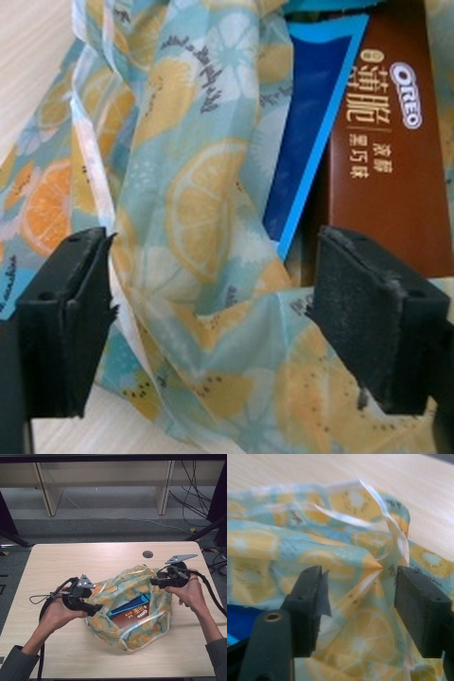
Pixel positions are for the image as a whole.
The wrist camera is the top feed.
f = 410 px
Pick the nearer of the bag cloth at (197,218) and the Oreo box at (385,142).

the bag cloth

I want to know how far pixel (125,141) is from the camera. (in meters)

roughly 0.18 m

distance the Oreo box at (385,142) and the bag cloth at (197,218)
(in meters)

roughly 0.12 m

